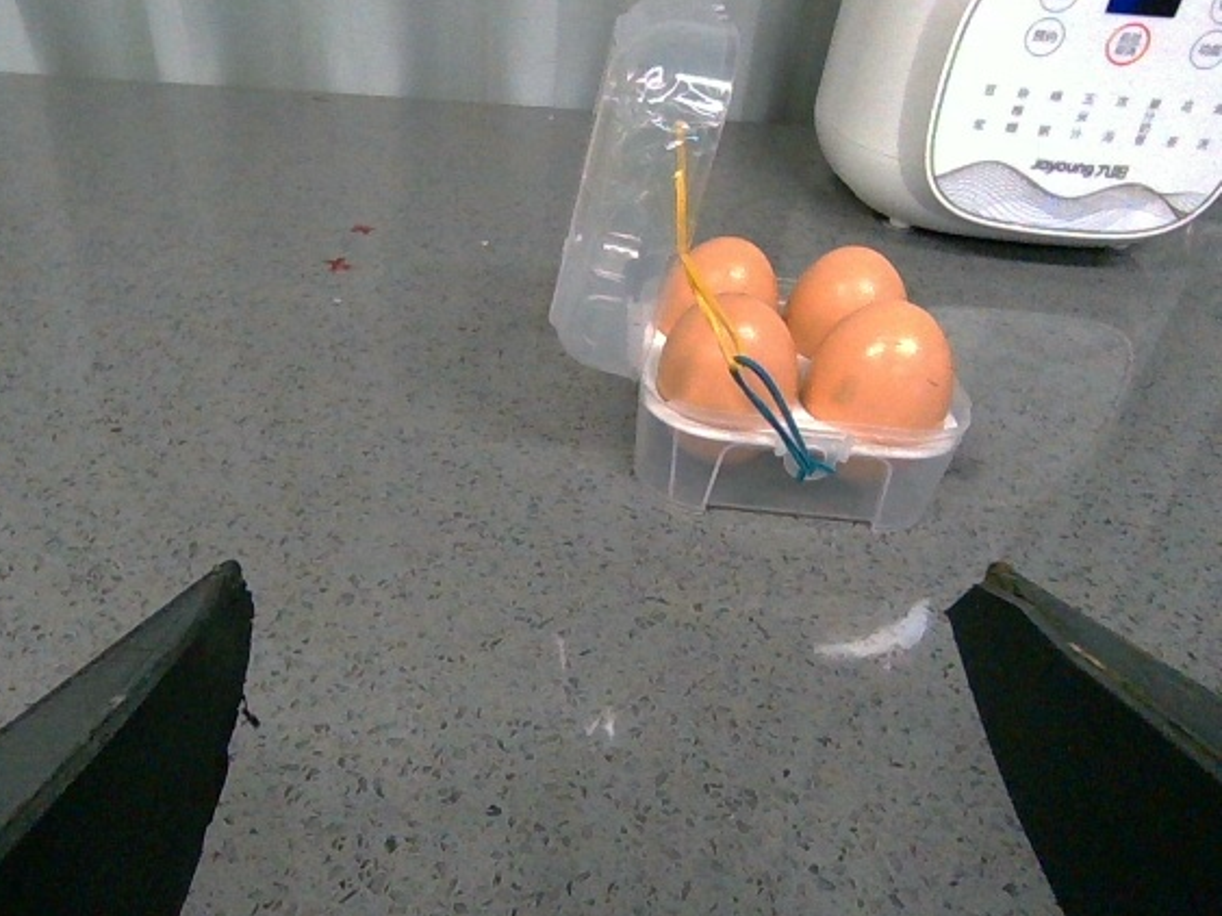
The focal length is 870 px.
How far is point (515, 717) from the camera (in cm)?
20.1
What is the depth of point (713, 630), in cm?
22.8
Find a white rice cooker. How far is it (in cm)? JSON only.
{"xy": [1021, 79], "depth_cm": 41.1}
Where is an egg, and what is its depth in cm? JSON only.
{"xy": [882, 372], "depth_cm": 24.6}
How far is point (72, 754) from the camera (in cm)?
6.8
